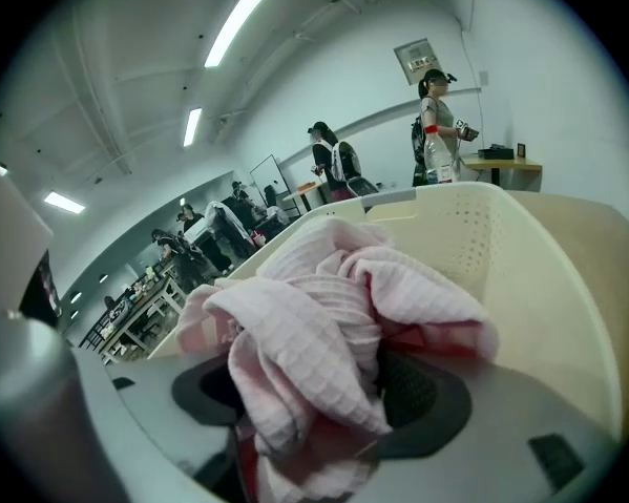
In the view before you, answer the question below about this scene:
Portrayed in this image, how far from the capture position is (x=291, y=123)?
2.692m

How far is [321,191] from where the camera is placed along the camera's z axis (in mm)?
3234

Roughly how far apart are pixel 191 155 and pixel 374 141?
15.574 ft

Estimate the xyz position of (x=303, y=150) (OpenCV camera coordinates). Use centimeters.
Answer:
(-21.2, -210.5, 302.3)

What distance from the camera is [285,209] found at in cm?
431.9

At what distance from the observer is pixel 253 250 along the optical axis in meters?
1.703

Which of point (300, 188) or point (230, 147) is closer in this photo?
point (300, 188)

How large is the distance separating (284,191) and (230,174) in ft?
7.725

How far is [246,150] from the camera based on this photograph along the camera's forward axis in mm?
3821

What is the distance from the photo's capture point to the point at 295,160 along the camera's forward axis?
10.741 ft

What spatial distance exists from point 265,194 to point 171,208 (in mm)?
2661

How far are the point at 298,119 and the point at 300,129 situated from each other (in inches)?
8.11

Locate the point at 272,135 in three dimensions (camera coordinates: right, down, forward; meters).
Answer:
(-0.930, -2.616, 3.106)

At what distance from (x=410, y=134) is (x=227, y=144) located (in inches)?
191.81

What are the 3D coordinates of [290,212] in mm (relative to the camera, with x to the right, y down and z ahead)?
(-658, -1068, 4267)

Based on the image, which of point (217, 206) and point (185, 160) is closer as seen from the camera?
point (217, 206)

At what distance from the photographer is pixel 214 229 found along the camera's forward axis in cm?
153.7

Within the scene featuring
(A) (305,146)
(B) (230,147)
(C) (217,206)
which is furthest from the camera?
(B) (230,147)

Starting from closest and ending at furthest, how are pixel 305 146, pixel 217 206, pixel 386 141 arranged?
pixel 217 206 → pixel 386 141 → pixel 305 146

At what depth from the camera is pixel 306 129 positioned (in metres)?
2.644

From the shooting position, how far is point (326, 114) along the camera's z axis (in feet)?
7.459

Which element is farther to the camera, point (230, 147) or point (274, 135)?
point (230, 147)

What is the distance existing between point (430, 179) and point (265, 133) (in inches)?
160.63
